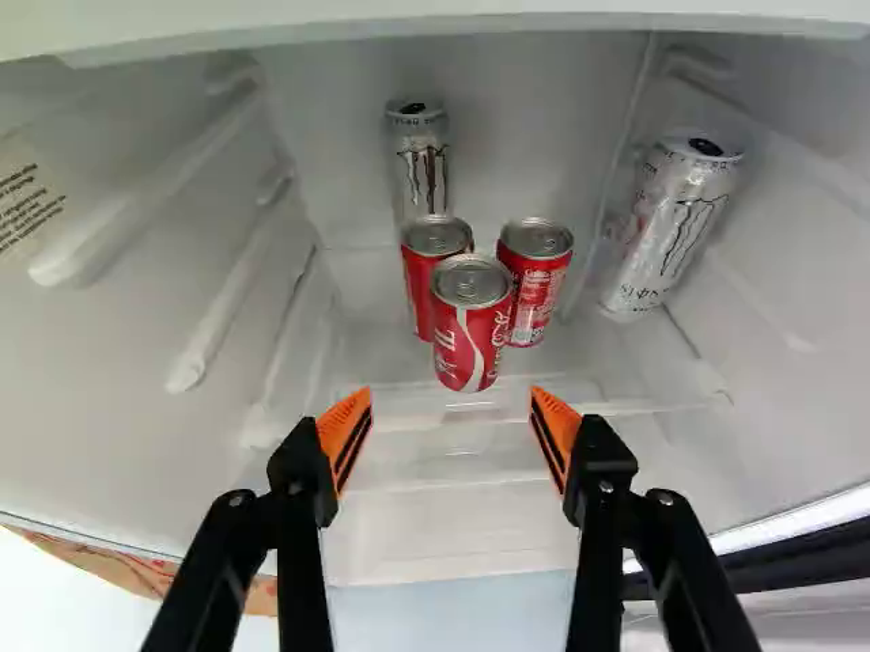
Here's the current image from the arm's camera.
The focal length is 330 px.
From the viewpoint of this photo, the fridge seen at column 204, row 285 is 220 mm away.
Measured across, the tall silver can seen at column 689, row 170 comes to 60 mm.
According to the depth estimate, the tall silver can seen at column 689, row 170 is 213 mm from the camera.
